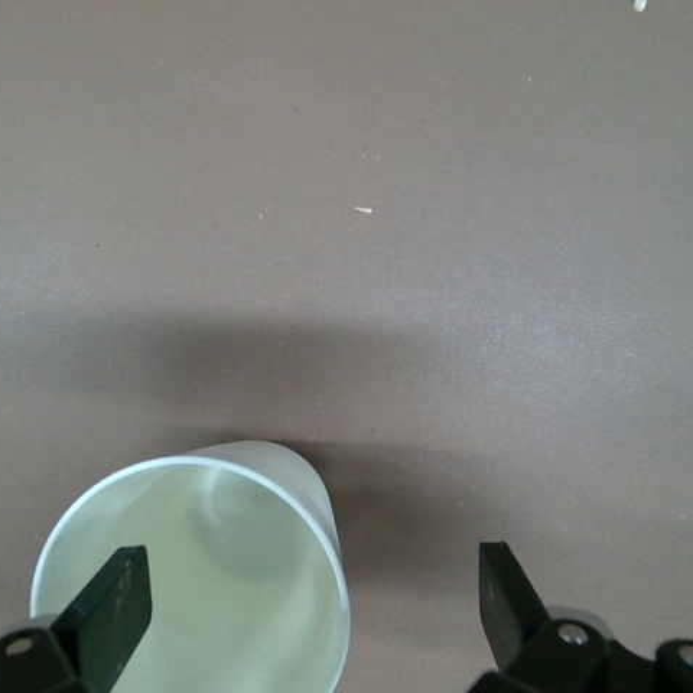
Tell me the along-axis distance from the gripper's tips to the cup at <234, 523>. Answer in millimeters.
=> 46 millimeters
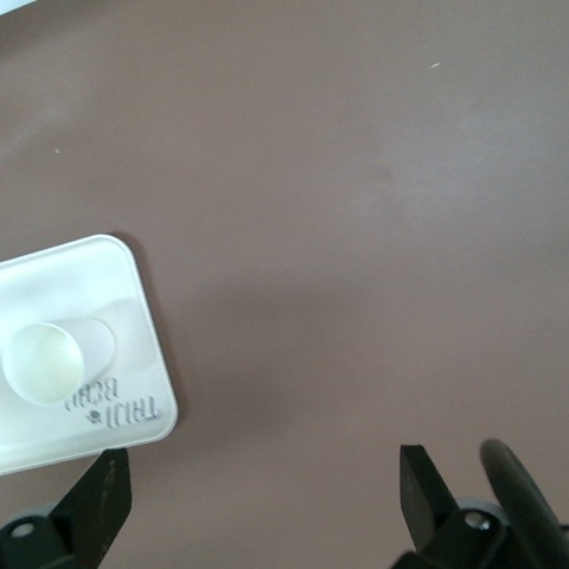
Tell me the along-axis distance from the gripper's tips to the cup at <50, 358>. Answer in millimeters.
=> 268 millimeters
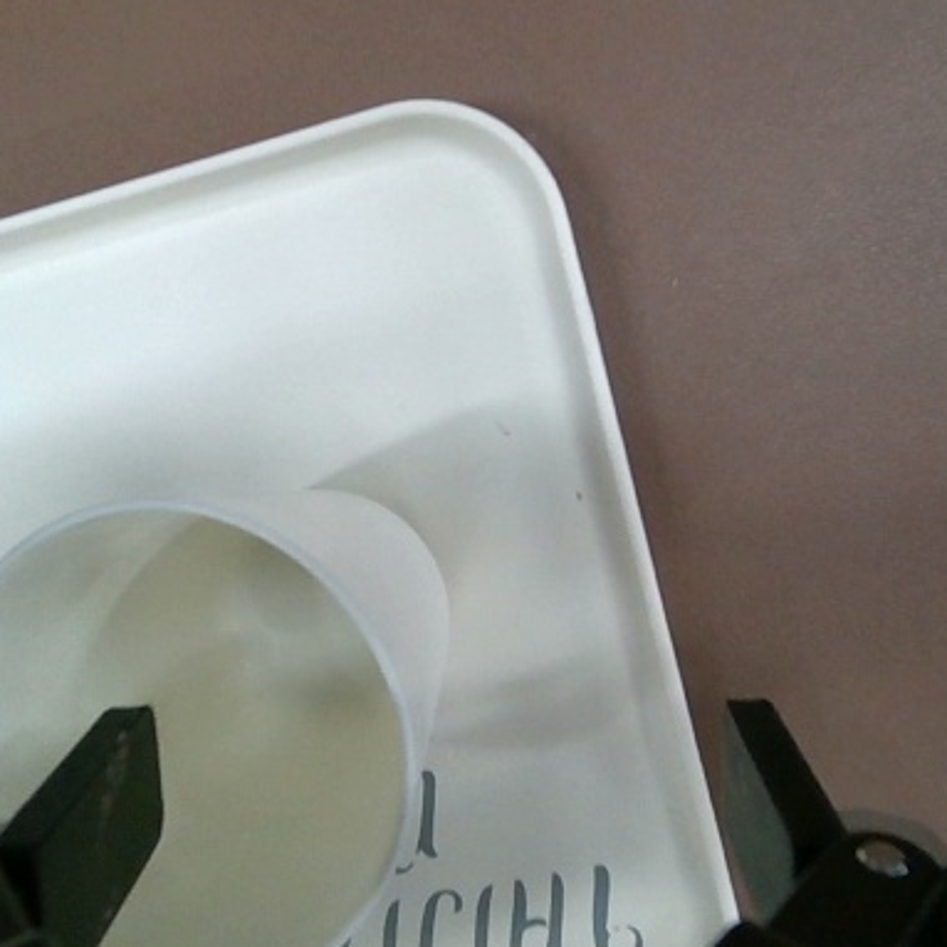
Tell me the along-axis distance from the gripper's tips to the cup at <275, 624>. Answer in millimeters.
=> 57 millimeters
